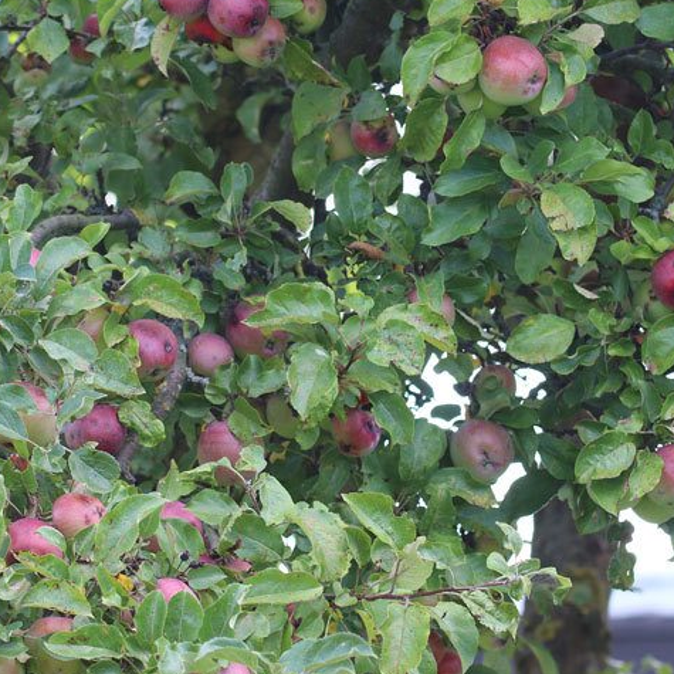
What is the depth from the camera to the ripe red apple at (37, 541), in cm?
492.4
